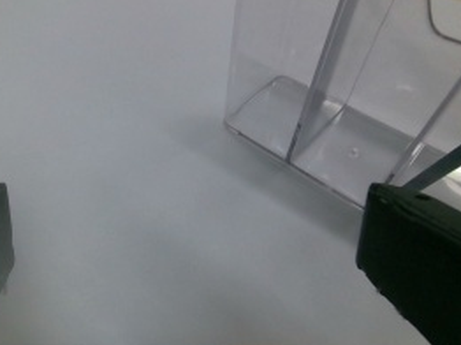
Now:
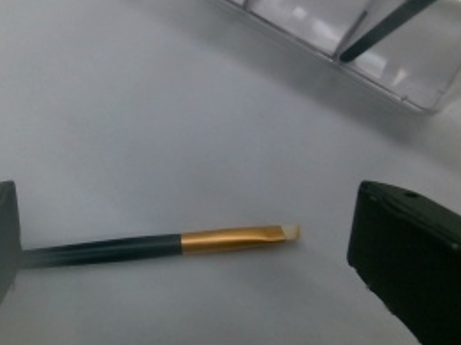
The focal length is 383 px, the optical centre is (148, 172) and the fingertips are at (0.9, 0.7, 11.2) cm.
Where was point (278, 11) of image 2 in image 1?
[316, 167]
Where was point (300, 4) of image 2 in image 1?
[333, 164]
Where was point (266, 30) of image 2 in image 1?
[306, 181]
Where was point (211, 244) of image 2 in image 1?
out of view
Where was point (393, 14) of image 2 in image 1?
[418, 178]
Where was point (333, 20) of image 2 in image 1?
[363, 178]
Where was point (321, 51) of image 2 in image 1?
[355, 203]
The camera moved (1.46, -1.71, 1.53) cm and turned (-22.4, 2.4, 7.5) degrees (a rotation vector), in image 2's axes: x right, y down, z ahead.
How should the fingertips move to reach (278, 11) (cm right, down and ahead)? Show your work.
Same point in image 1: (316, 167)
Lens distortion: small
Corrected for the turn = (316, 167) rotated by (22.4, -2.4, -7.5) degrees = (300, -14)
Shift in y = -14 - 11 = -25 px
Pixels from centre = -14 - 172 = -186 px
Depth = (focal length × move down - pixels from centre × move ahead) / shift = (383 × (-1.71) - (-186) × 1.53) / (-25) = (-654.93 - (-284.58)) / (-25) = -370.35 / (-25) = 14.8 cm
Right of the camera = (x - centre x) × depth / focal length = (278 - 148) × 14.8 / 383 = 5.0 cm
Down from the camera = (y - centre y) × depth / focal length = (11 - 172) × 14.8 / 383 = -6.2 cm
From the fingertips = (right, down, depth) - fingertips = (5.0, -6.2, 14.8) - (0.9, 0.7, 11.2) = (4.1, -6.9, 3.6) cm
If I closed now, would that point be between the fingertips? no
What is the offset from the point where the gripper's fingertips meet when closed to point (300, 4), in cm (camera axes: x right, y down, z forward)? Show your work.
Same point in image 1: (333, 164)
Lens distortion: small
Corrected for the turn = (333, 164) rotated by (22.4, -2.4, -7.5) degrees = (318, -19)
Shift in y = -19 - 4 = -23 px
Pixels from centre = -19 - 172 = -191 px
Depth = (focal length × move down - pixels from centre × move ahead) / shift = (383 × (-1.71) - (-191) × 1.53) / (-23) = (-654.93 - (-292.23)) / (-23) = -362.7 / (-23) = 15.8 cm
Right of the camera = (x - centre x) × depth / focal length = (300 - 148) × 15.8 / 383 = 6.3 cm
Down from the camera = (y - centre y) × depth / focal length = (4 - 172) × 15.8 / 383 = -6.9 cm
From the fingertips = (right, down, depth) - fingertips = (6.3, -6.9, 15.8) - (0.9, 0.7, 11.2) = (5.4, -7.6, 4.6) cm
If I closed now, would that point be between the fingertips? no
